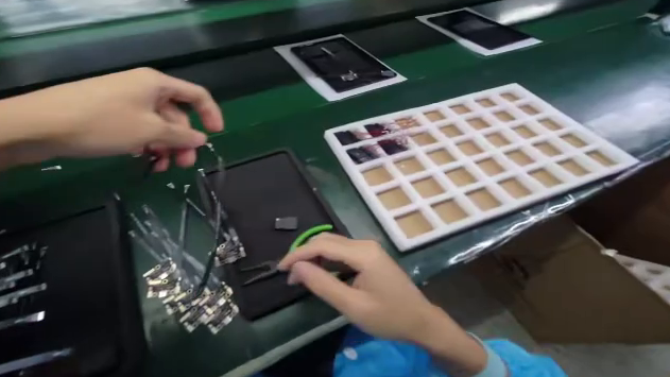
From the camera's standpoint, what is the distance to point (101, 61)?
872 millimetres

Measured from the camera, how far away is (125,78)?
0.184 metres

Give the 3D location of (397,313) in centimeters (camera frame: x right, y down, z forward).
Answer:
(4.7, 11.9, 31.5)

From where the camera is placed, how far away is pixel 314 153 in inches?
22.14

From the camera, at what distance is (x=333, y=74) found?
0.684 m

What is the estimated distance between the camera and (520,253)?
3.289 ft

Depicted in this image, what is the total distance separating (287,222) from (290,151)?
0.149m

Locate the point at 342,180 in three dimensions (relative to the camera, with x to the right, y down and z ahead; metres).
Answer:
(0.010, -0.020, 0.548)

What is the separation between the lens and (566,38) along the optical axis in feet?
2.671

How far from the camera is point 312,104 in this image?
61.8cm

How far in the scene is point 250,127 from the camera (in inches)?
23.31

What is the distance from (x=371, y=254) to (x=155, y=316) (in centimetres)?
29.4

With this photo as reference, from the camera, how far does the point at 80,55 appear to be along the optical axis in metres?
0.830

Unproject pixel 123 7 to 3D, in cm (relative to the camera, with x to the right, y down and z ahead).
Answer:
(-67.1, -72.8, 82.5)
